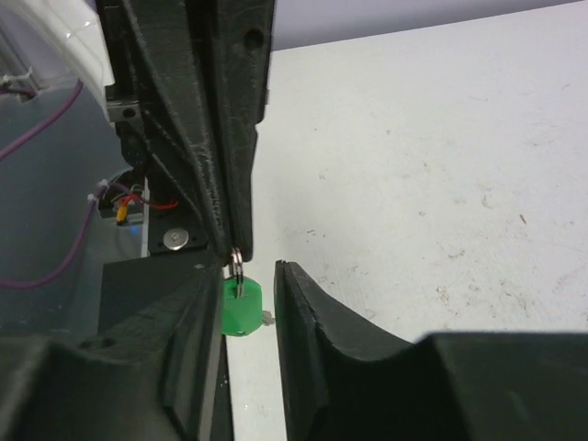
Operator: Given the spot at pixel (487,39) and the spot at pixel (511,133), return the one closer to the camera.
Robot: spot at pixel (511,133)
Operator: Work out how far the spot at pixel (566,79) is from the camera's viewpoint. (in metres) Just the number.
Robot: 0.606
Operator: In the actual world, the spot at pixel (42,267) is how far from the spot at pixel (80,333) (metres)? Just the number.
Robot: 0.106
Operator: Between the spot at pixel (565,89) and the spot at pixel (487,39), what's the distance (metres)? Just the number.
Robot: 0.149
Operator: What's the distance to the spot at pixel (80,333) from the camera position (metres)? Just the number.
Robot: 0.398
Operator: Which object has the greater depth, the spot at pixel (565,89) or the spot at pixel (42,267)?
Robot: spot at pixel (565,89)
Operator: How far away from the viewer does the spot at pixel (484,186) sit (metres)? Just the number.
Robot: 0.501
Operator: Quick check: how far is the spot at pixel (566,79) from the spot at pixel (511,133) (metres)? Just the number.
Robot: 0.149
